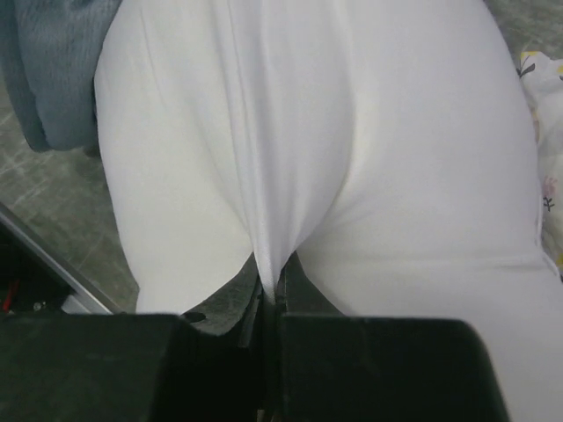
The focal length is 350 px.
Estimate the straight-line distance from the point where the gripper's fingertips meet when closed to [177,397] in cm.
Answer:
11.5

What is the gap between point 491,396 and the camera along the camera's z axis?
0.029m

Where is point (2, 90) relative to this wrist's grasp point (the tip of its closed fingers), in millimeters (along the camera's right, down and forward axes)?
(-385, -180, 317)

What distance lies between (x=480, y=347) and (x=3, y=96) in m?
0.616

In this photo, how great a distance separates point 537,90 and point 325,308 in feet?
1.046

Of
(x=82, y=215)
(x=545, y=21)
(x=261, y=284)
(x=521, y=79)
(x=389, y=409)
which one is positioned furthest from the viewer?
(x=82, y=215)

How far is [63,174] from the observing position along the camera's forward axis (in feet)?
1.439

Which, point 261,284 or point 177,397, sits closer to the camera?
point 177,397

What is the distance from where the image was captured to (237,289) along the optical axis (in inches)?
3.68

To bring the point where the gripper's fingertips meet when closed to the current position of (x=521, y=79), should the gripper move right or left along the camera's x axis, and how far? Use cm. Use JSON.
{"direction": "right", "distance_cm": 21.2}

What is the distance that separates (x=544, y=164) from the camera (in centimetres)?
28.5

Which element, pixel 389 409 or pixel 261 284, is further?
pixel 261 284

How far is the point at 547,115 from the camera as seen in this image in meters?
0.284

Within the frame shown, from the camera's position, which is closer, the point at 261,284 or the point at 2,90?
the point at 261,284

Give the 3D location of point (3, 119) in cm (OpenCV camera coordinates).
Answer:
(-38.7, -12.2, 46.3)

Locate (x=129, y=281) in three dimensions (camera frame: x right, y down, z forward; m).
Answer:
(-0.190, 0.087, 0.412)

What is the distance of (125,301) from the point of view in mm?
410

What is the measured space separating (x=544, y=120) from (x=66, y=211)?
0.523 meters

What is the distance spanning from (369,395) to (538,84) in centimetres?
35.7

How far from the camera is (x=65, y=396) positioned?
0.096ft

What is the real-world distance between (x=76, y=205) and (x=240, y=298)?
0.429m

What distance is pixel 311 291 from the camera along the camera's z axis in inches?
3.66

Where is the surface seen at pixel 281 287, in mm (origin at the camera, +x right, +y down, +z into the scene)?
(-2, 22, 96)

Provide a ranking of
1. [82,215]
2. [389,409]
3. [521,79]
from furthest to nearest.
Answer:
1. [82,215]
2. [521,79]
3. [389,409]

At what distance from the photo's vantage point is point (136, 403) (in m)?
0.029

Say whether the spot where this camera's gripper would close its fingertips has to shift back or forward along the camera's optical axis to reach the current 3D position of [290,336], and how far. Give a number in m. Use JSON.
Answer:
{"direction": "back", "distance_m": 0.116}

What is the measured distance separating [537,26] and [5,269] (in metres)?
0.655
